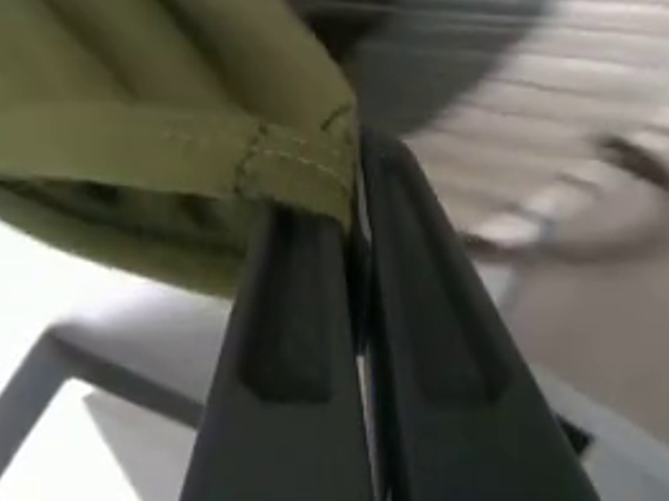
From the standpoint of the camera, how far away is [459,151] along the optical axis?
0.500m

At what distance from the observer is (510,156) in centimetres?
47.4

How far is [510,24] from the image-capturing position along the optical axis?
60.1 centimetres

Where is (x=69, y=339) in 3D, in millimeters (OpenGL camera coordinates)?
(-266, -89, -814)

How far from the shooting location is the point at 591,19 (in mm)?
569

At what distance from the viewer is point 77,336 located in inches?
32.21

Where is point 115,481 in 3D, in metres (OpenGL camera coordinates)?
(-0.173, -0.182, -0.652)

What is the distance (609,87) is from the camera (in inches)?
19.89

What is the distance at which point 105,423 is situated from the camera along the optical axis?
705 millimetres

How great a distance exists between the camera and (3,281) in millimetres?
755

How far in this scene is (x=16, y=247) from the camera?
2.462ft

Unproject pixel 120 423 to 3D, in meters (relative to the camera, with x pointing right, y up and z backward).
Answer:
(-0.189, -0.151, -0.723)
